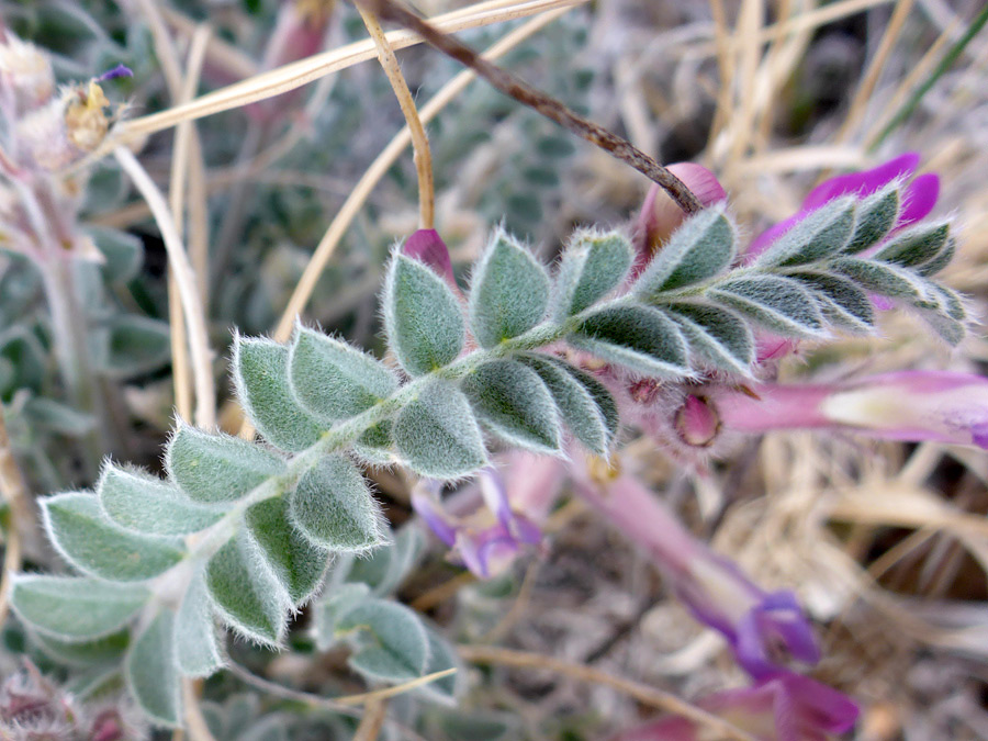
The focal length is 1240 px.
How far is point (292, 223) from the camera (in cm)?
13.8
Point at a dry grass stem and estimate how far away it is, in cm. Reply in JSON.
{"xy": [410, 120], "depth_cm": 9.6}
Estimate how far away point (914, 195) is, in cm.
9.0
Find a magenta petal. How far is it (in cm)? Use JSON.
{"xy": [862, 181], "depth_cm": 9.0}
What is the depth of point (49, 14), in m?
0.118
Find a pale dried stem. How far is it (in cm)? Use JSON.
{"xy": [178, 213], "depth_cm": 11.2}
